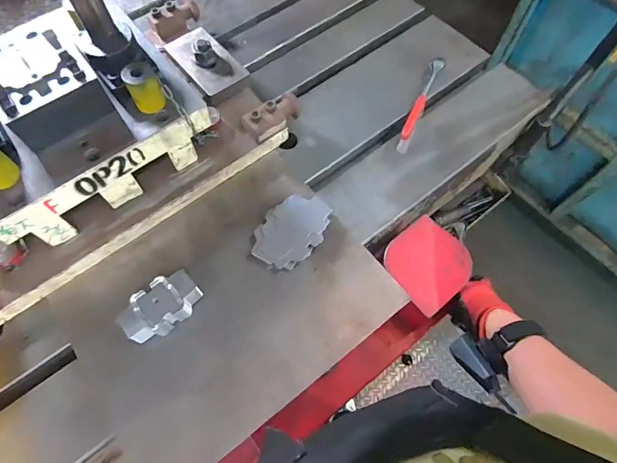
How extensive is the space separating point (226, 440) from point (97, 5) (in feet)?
1.952

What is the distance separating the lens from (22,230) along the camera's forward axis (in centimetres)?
51.2

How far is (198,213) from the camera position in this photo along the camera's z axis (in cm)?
62.4

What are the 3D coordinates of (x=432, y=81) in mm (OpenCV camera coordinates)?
(232, -281, 744)

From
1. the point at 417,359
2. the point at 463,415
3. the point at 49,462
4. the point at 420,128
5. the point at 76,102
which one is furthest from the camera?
the point at 417,359

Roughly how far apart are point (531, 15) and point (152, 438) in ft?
6.741

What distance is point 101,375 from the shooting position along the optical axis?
0.532 metres

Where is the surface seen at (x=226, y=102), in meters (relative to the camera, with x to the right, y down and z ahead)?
(-0.148, -0.233, 0.703)

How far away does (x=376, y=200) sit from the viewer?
0.641 meters

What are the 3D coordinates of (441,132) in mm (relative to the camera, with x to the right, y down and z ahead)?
(235, -177, 706)

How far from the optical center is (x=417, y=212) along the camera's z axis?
705 mm

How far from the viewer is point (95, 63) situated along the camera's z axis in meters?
0.549

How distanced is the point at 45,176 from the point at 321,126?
0.447 m

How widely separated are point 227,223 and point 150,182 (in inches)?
5.45

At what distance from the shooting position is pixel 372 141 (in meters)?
0.689

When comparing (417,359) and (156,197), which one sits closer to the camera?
(156,197)

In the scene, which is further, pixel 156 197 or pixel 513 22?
pixel 513 22

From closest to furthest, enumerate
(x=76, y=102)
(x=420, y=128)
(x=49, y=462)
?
(x=49, y=462)
(x=76, y=102)
(x=420, y=128)

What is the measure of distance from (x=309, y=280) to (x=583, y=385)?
35.1 cm

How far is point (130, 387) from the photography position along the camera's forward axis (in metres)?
0.526

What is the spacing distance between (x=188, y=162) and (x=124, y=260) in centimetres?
18.2

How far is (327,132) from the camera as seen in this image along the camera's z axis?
71.7 centimetres

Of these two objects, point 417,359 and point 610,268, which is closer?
point 417,359
